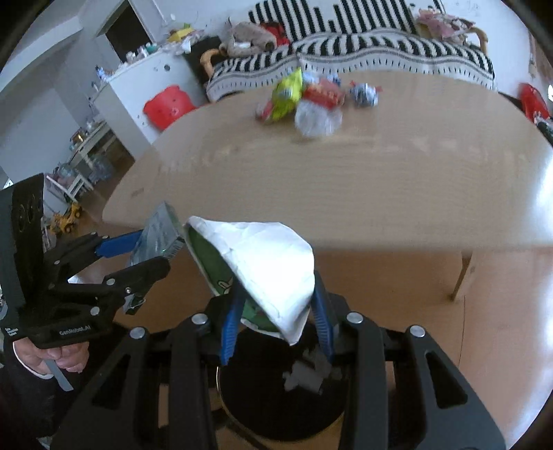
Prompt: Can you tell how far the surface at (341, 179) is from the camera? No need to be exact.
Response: That's 23 centimetres.

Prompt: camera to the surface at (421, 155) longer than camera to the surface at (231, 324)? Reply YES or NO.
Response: YES

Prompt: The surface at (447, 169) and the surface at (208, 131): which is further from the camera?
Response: The surface at (208, 131) lies farther out.

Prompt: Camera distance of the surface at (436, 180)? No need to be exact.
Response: Its depth is about 18 centimetres.

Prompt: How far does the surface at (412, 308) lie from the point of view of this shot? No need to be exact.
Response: Approximately 47 centimetres.

